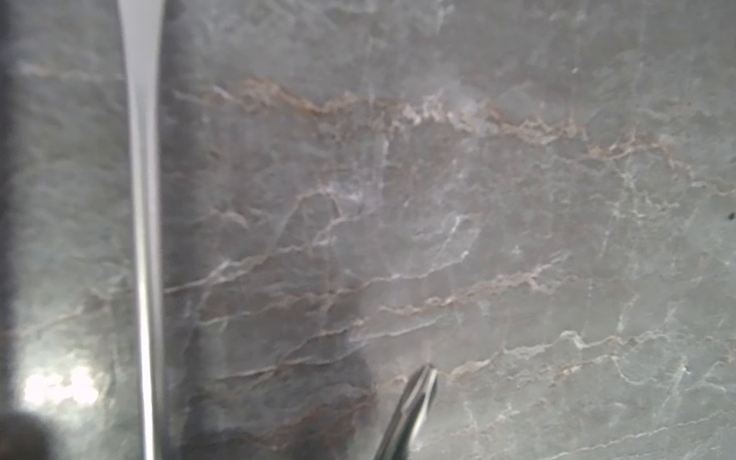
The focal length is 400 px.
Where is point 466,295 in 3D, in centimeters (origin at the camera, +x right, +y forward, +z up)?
(2.5, 10.2, -1.6)

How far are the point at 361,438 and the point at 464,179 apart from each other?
2.60 inches

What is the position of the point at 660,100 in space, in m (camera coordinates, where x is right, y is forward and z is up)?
(0.074, 0.109, 0.030)

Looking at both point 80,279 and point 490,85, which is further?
point 490,85

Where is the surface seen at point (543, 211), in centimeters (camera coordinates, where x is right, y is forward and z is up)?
(4.3, 10.4, 0.4)

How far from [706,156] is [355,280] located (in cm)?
10.7

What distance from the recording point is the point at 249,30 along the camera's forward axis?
7.0cm

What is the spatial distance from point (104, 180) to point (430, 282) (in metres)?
0.07

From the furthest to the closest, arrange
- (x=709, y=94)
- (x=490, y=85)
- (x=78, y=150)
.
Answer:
(x=709, y=94) → (x=490, y=85) → (x=78, y=150)

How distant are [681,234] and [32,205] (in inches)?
6.37

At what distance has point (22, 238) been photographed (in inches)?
2.50

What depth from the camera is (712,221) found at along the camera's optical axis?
0.427ft

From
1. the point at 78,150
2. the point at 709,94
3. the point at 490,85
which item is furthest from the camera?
the point at 709,94

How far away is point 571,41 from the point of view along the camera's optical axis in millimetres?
94

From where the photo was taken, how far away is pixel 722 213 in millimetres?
131

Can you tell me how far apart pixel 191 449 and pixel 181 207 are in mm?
51

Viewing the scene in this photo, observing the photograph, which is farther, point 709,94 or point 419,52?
point 709,94

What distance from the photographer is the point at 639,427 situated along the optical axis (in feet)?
0.49

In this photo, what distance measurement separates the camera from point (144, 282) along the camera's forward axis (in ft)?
0.23

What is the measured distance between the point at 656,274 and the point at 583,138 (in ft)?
0.18

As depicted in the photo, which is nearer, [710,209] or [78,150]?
[78,150]

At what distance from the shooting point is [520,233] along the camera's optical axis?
0.10 meters

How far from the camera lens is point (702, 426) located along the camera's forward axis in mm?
165
